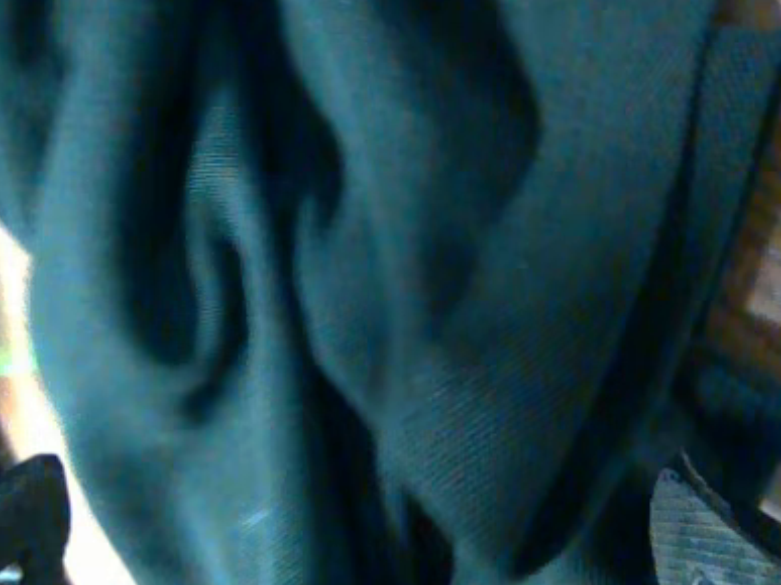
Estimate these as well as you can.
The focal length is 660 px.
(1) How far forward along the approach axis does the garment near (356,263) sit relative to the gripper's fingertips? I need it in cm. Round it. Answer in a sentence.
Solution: The axial distance from the jaws to the garment near (356,263) is 3 cm.
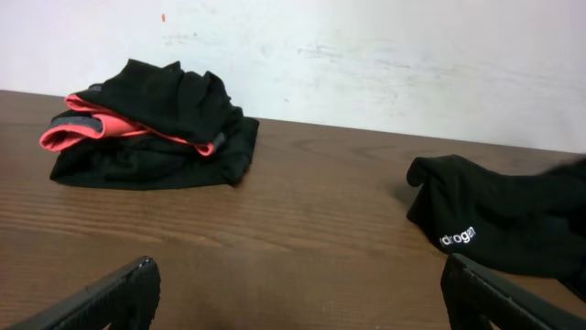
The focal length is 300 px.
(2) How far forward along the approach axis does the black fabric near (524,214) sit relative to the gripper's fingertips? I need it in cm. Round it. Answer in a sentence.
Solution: The axial distance from the jaws to the black fabric near (524,214) is 21 cm.
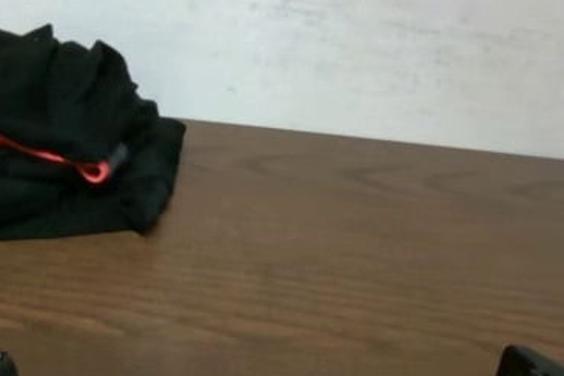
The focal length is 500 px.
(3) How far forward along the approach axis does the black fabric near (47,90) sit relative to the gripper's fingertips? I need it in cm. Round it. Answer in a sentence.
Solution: The axial distance from the jaws to the black fabric near (47,90) is 30 cm.
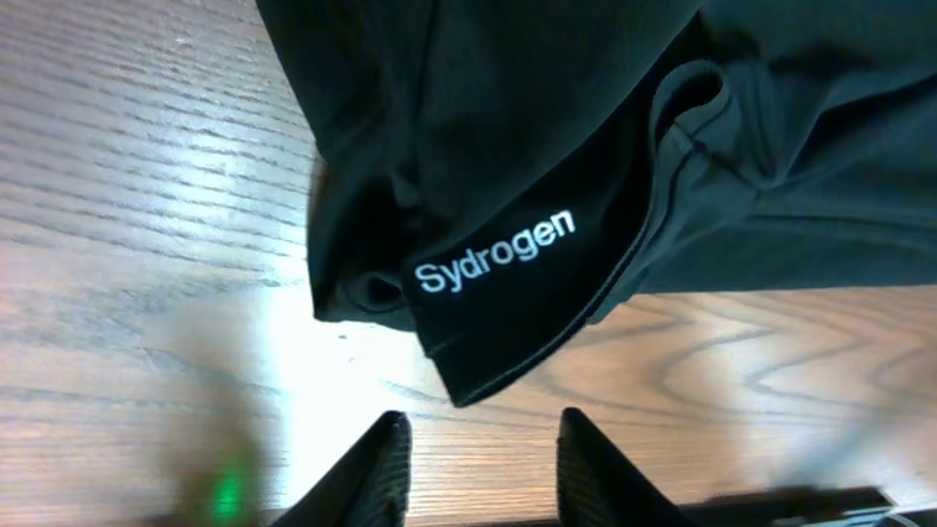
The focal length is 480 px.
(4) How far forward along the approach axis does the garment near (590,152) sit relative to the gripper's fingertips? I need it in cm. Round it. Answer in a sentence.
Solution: The axial distance from the jaws to the garment near (590,152) is 8 cm.
